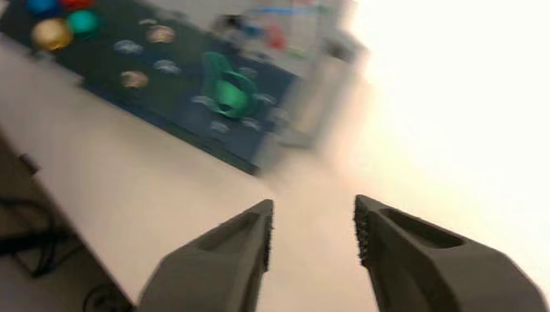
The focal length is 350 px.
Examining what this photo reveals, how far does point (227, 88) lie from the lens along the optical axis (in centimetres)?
32.9

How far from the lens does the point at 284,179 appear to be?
422 mm

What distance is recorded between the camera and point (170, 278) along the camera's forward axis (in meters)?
0.076

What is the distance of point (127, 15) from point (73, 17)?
0.171 feet

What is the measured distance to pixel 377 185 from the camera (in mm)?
416

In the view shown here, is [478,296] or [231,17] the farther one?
[231,17]

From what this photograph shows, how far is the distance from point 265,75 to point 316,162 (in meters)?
0.129

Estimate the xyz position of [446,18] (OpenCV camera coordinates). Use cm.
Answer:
(21.4, -17.2, 41.5)

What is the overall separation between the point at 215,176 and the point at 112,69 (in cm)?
16.3

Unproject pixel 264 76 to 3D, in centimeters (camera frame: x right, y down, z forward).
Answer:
(-1.0, -8.0, 34.9)

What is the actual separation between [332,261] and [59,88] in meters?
0.401

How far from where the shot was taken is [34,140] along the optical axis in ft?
1.466

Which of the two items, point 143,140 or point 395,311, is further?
point 143,140

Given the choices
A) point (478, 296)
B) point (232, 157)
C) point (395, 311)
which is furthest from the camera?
point (232, 157)

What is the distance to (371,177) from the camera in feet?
1.368

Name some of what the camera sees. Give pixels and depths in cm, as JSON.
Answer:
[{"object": "knob", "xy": [231, 91], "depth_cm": 32.9}]

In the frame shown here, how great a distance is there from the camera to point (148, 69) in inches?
14.00

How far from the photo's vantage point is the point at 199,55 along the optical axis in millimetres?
354
